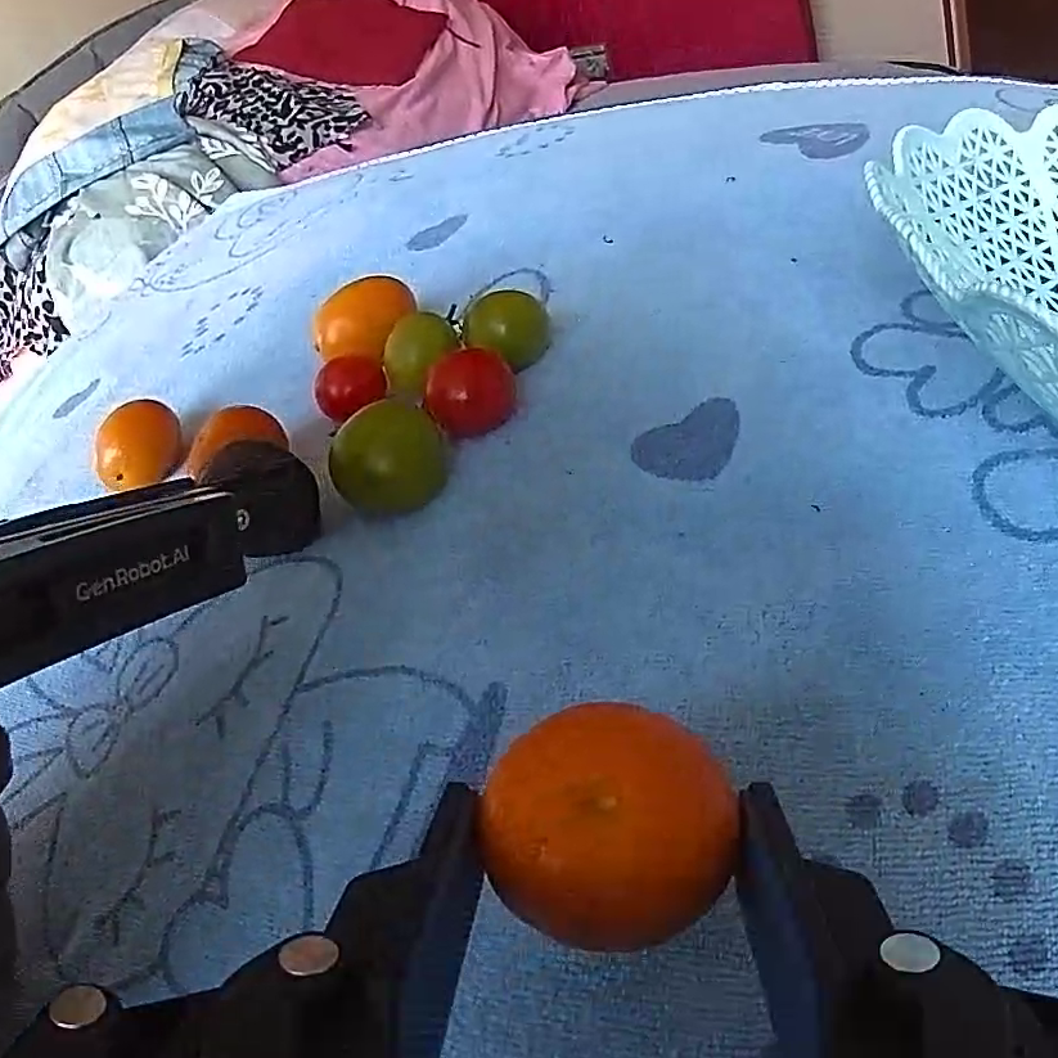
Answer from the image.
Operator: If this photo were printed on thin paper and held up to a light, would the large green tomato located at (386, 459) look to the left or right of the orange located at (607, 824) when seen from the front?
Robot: left
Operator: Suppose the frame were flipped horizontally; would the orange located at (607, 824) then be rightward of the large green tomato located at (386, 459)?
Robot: no
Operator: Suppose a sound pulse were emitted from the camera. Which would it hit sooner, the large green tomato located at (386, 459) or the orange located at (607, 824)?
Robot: the orange
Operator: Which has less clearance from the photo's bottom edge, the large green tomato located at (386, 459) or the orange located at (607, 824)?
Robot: the orange
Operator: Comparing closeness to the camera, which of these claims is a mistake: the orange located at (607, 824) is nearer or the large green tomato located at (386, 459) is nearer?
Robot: the large green tomato is nearer
